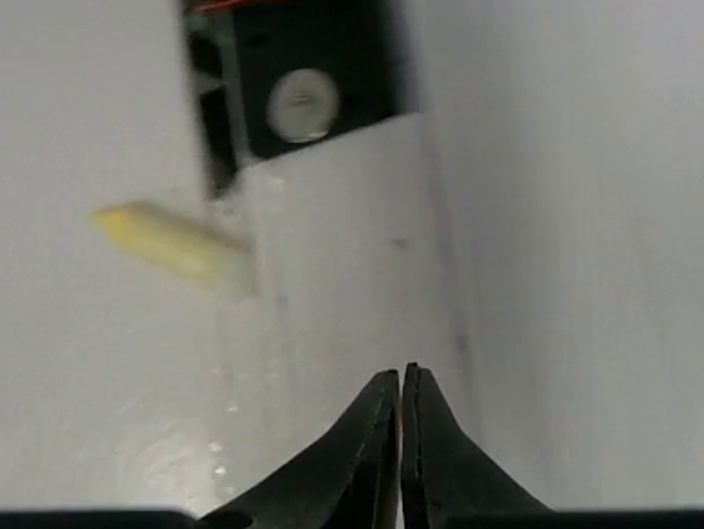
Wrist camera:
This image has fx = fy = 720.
**Which is at a greater distance from the camera, the spot at (356,428) or the spot at (123,250)?**
the spot at (123,250)

**What distance separates the spot at (73,49) from the camera? Report lengths in centimeters. No need to be exact.**
~39 centimetres

**Where along the depth axis is the spot at (461,280), counting from the camera? Report lengths in centimeters. No need to be exact.**
~26 centimetres

